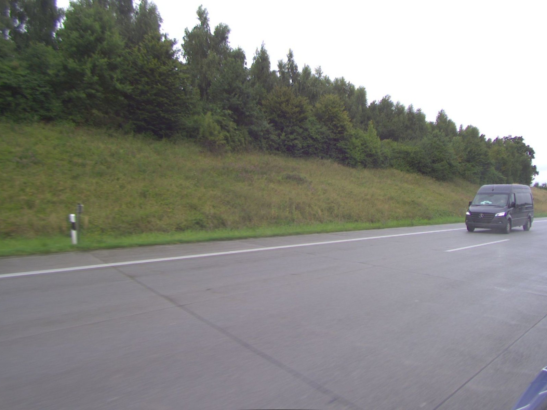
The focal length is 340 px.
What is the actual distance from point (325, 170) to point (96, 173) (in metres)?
21.4

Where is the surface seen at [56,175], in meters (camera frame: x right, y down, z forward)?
(-10.24, -1.37, 16.27)

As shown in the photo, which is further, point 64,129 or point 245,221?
point 64,129

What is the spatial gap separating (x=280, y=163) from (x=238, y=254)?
69.1ft

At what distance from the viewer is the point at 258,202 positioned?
20.3 meters

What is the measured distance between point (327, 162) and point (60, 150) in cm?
2422

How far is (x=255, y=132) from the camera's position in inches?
1268

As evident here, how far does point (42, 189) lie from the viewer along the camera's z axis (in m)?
15.0

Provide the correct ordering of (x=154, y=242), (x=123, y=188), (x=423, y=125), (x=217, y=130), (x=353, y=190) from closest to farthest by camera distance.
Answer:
(x=154, y=242)
(x=123, y=188)
(x=217, y=130)
(x=353, y=190)
(x=423, y=125)

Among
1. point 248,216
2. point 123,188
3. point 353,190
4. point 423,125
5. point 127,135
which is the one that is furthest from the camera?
point 423,125

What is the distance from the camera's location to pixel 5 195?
44.7 feet

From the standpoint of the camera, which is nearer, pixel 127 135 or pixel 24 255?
pixel 24 255

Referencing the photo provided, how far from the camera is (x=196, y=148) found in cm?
2606

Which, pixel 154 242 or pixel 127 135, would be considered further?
pixel 127 135

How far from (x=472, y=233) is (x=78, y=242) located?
17.0 metres

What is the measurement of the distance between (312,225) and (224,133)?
1284 centimetres

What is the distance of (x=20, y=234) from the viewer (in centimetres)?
1215

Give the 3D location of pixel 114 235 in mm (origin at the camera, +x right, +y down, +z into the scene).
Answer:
(-6229, 1137, 13449)

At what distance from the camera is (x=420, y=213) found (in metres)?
29.8

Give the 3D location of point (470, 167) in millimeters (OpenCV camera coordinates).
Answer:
(34832, -6399, 59022)

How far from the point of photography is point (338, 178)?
31.8m

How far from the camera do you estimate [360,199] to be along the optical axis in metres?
27.6

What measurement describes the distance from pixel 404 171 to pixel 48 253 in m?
43.4
